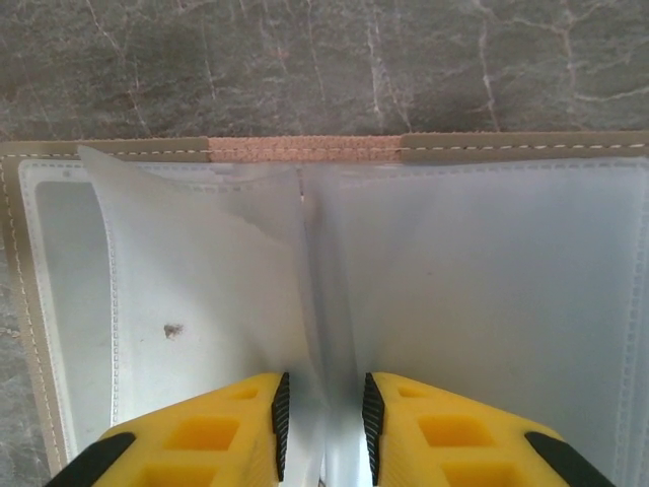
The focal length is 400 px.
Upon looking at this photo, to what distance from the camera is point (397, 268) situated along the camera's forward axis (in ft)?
0.273

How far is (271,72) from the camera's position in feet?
0.282

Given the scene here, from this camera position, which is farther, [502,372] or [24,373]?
[24,373]

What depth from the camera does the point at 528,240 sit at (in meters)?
0.078

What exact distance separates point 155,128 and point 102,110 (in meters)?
0.016

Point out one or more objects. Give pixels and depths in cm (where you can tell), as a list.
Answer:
- upright clear sleeve (305,293)
- open card holder (25,305): 11.8 cm

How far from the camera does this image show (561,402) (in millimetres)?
81

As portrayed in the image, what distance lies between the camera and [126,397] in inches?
4.05

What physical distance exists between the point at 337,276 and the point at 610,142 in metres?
0.058

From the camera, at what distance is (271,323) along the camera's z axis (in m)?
0.090

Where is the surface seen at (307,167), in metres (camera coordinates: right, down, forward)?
(-0.005, -0.016, 0.086)

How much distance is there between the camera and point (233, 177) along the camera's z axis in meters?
0.090

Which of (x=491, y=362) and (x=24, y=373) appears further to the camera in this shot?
(x=24, y=373)

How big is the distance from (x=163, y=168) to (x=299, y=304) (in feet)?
0.151

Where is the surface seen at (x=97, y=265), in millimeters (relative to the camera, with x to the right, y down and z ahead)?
(-59, 6, 101)

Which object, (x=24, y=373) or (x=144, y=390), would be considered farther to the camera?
(x=24, y=373)

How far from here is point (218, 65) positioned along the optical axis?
0.290 feet

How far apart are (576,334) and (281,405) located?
0.200 ft
